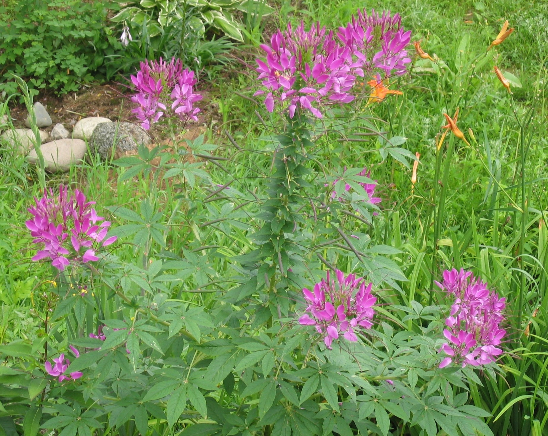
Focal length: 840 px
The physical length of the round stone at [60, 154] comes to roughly 16cm.
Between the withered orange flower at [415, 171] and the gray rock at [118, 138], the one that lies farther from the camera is the gray rock.
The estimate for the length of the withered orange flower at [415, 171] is 8cm.
